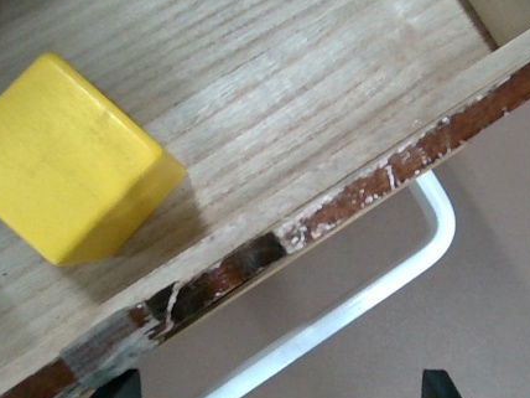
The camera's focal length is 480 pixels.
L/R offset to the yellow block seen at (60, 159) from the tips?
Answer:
6.8 cm to the left
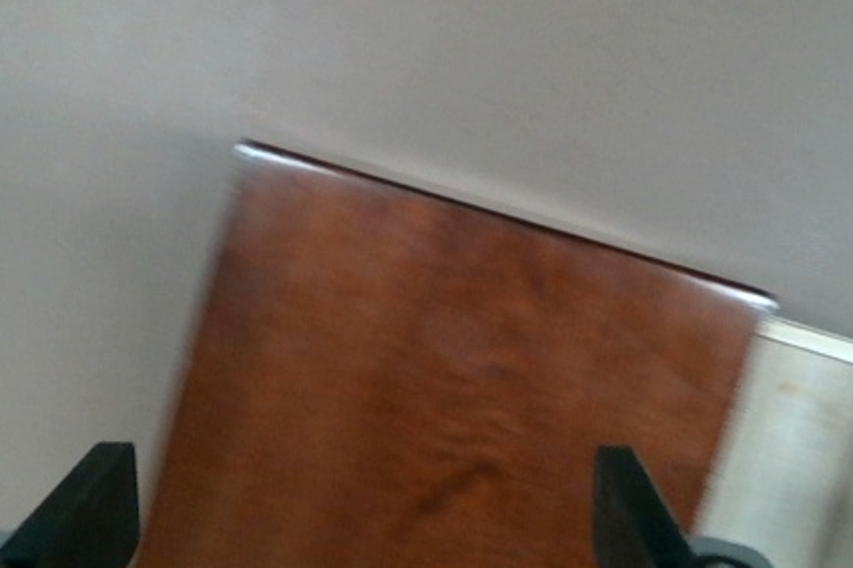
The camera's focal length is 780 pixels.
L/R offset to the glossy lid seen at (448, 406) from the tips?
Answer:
2.6 cm to the right
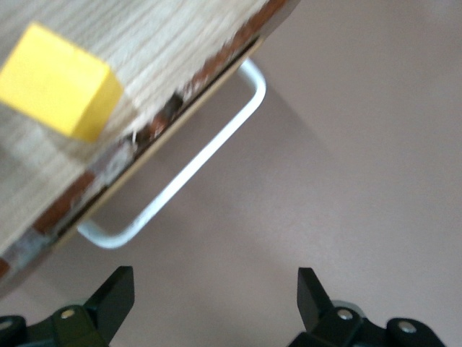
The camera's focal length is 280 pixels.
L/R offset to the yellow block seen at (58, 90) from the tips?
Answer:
9.1 cm to the left
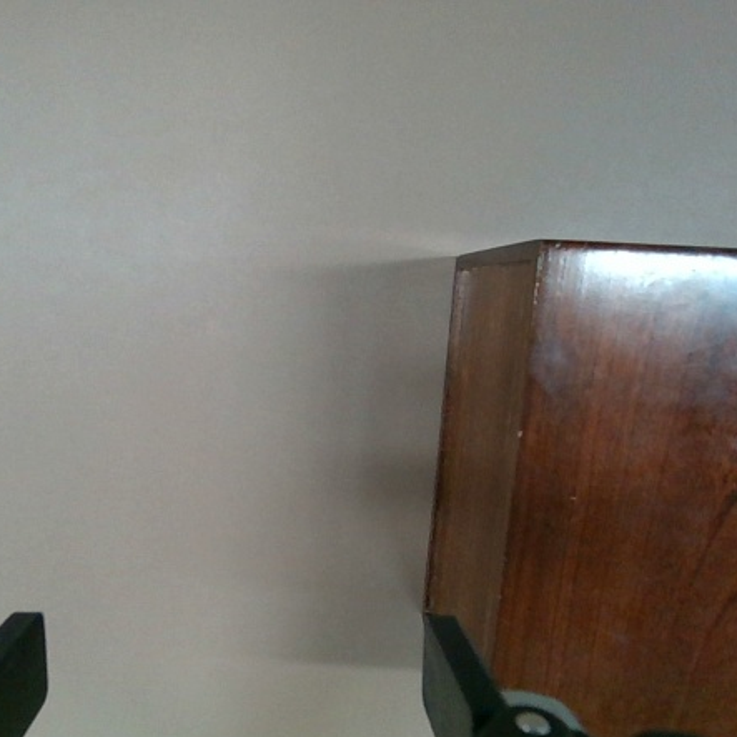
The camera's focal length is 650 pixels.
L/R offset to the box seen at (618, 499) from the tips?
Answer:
21.8 cm to the right
